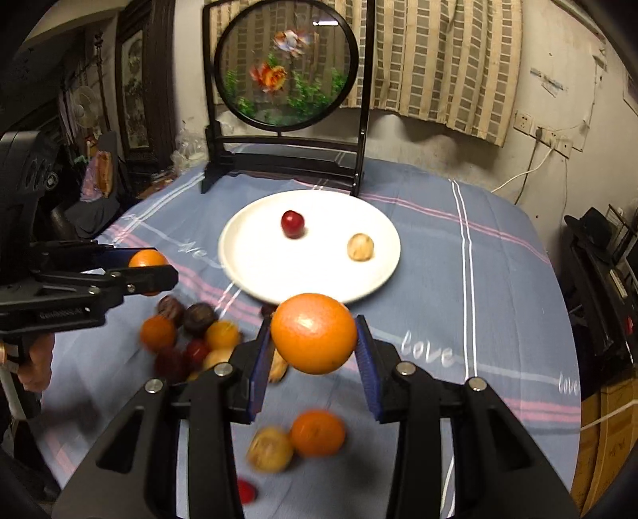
Query: For this image, determine the depth of the spot at (109,193).
Result: 133.4cm
Query: From the spot at (225,271), how far is the spot at (202,330)?
Result: 10.3cm
Query: Where along the depth axis is the spot at (362,74), counting from the camera?
Result: 69.3cm
